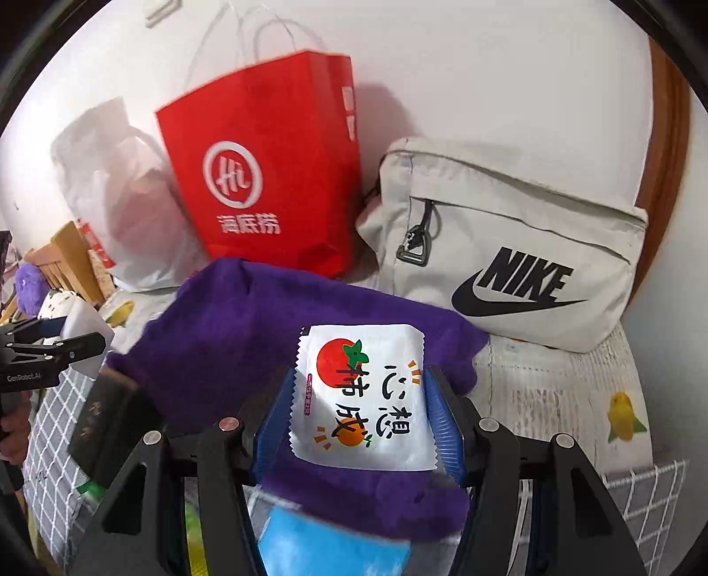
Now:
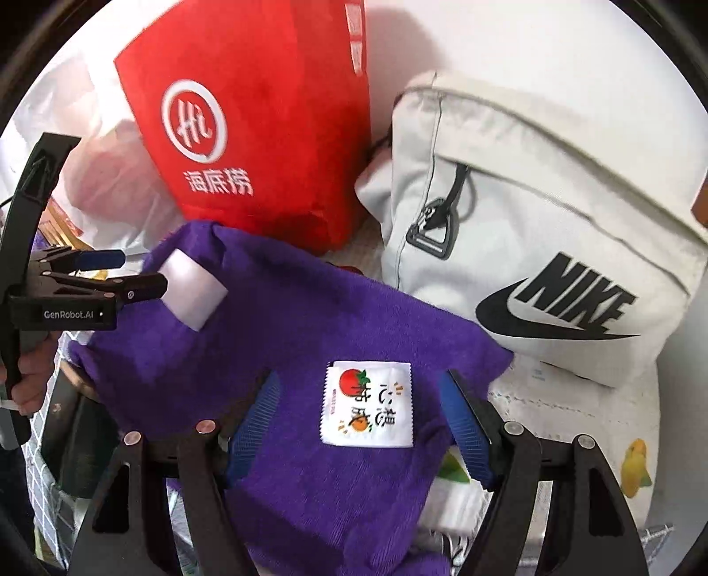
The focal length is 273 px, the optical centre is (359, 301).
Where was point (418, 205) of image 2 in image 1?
[403, 232]
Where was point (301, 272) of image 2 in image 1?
[320, 290]
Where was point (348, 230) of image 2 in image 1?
[353, 257]
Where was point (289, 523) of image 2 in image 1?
[326, 481]
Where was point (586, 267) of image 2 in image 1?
[525, 254]
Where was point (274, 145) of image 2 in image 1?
[299, 195]
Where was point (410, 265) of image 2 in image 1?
[401, 274]
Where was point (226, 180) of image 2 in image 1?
[257, 223]
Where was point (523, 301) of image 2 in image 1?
[484, 286]
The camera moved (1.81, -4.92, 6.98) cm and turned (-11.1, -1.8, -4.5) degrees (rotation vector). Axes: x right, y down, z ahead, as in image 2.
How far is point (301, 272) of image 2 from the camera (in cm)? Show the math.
Same point in image 1: (320, 290)
Lens distortion: small
Corrected for the turn = (320, 290) rotated by (11.1, 1.8, 4.5) degrees = (331, 233)
Disparity in y = 233 − 272 = -39 px
Pixels from centre = 233 − 301 = -68 px
Depth = (focal length × move down − pixels from centre × move ahead) ÷ disparity = (273 × (-4.92) − (-68) × 6.98) ÷ (-39) = (-1343.16 − (-474.64)) ÷ (-39) = -868.52 ÷ (-39) = 22.3 cm
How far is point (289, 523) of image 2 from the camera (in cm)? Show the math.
Same point in image 1: (326, 481)
Lens distortion: too large to triangulate
Estimated depth ≈ 13.5 cm
